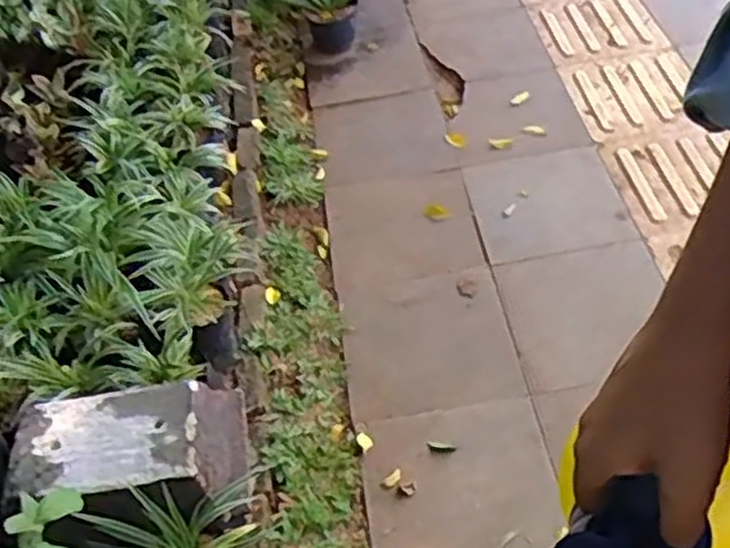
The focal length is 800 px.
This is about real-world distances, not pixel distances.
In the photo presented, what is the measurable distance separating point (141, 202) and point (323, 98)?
2.384ft

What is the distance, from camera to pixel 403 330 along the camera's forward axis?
1.493 metres

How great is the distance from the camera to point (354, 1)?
2159 millimetres

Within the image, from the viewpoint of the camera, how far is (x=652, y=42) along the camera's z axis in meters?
2.028

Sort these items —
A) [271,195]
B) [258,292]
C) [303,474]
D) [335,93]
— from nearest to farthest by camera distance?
[303,474]
[258,292]
[271,195]
[335,93]

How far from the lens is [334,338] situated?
58.81 inches

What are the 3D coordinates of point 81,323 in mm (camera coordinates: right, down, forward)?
(-458, 81, 1301)

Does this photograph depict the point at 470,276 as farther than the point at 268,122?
No

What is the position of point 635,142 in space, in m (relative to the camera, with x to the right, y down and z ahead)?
(0.605, -0.294, 1.778)

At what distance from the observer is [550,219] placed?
1.655m

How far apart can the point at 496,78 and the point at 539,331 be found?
826mm

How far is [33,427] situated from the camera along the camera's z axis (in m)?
1.073

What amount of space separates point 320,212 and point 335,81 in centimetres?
51.2

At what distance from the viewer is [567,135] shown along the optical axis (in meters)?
1.849

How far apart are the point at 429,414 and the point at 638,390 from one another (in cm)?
100.3

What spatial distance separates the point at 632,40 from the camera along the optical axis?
206.1cm

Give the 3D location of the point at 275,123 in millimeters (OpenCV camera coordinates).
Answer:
(-215, -364, 1932)

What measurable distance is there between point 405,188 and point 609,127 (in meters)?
0.503

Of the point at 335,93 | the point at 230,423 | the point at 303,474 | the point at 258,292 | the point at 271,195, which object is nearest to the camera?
the point at 230,423

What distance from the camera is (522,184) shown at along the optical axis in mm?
1739

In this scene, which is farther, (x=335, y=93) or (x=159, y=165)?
(x=335, y=93)

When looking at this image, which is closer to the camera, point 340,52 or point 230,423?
point 230,423

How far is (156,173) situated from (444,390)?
688 millimetres
